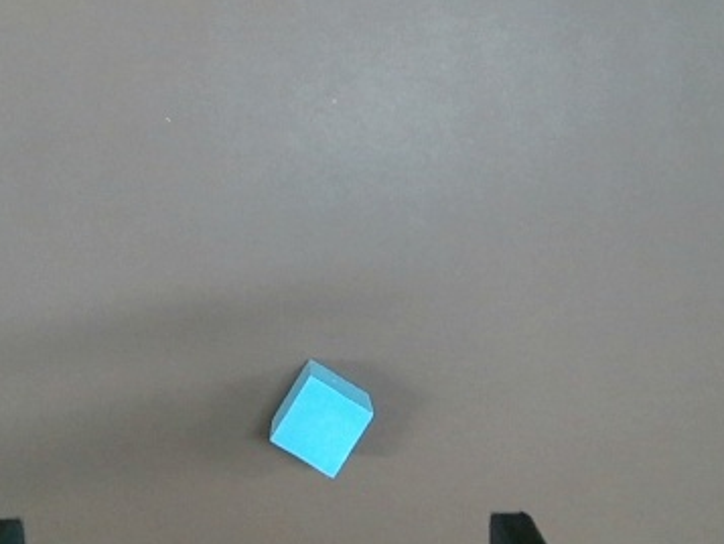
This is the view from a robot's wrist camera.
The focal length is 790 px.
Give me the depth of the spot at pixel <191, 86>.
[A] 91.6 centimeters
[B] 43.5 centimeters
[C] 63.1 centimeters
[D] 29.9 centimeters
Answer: [C]
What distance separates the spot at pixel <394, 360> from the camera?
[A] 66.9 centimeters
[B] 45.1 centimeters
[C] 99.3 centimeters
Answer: [A]
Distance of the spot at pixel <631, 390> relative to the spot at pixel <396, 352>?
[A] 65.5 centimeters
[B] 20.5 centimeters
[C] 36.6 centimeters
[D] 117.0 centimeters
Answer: [B]
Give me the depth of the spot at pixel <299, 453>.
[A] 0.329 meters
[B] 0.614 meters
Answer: [B]
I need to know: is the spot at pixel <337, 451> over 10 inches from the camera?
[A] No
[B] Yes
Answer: [B]
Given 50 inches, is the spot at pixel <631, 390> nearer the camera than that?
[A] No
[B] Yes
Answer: [B]
